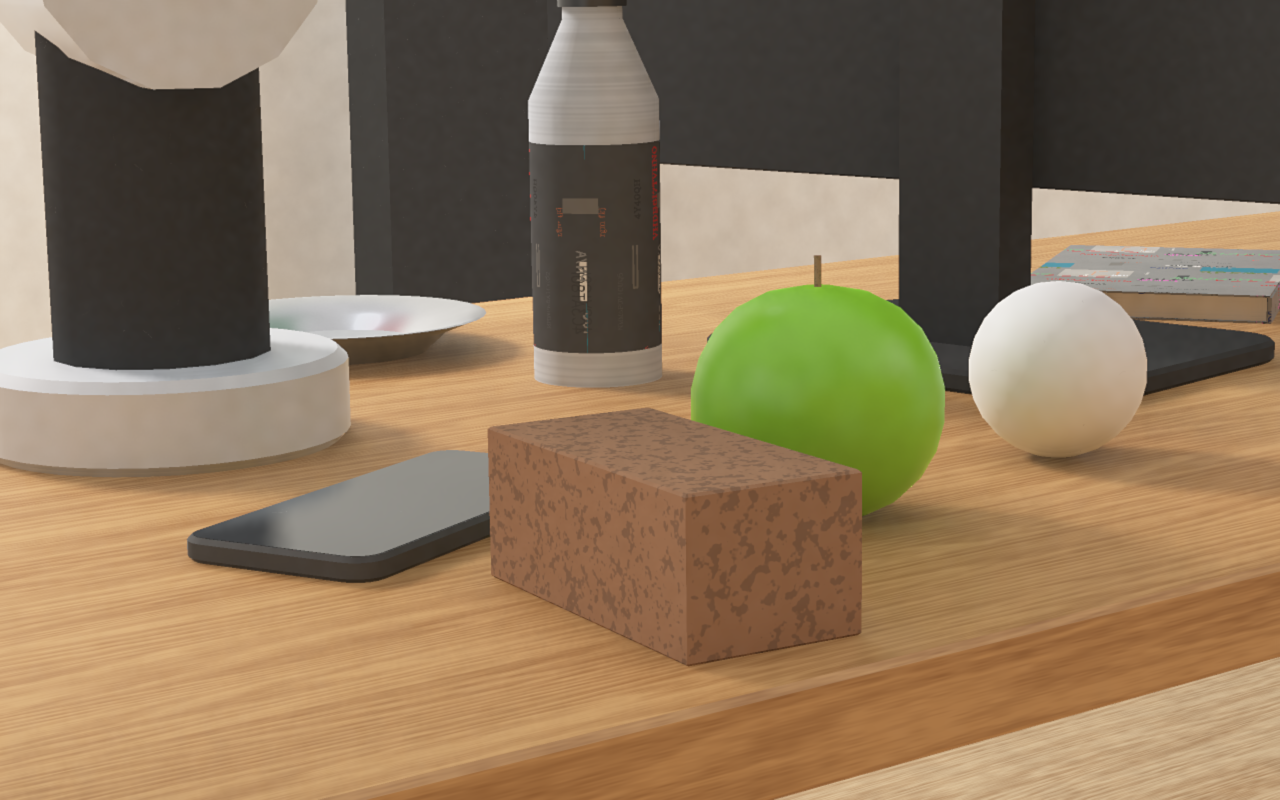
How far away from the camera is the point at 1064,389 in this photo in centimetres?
86.2

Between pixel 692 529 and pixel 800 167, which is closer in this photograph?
pixel 692 529

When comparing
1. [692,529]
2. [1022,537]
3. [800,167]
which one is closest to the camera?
[692,529]

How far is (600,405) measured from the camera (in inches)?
39.87

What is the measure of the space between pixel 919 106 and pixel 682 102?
0.169m

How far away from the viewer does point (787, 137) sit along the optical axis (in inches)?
46.31

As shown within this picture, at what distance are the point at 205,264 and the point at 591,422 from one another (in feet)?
0.771

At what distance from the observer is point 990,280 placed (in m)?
1.075

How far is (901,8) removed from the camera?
3.565 ft

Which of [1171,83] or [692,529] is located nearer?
[692,529]

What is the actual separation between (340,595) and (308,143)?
9.655ft

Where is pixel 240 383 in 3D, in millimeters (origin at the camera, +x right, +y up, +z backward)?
(-146, 6, -889)

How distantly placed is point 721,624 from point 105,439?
0.322 metres

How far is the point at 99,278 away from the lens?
90.1 centimetres

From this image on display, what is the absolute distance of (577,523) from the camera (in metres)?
0.684

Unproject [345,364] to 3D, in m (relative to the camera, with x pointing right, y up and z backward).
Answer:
(-0.114, 0.014, -0.942)

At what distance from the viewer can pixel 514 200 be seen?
11.261ft

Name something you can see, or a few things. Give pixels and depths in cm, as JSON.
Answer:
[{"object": "book", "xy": [1175, 281], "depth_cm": 125.9}, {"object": "ball", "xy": [1058, 369], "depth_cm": 86.2}]
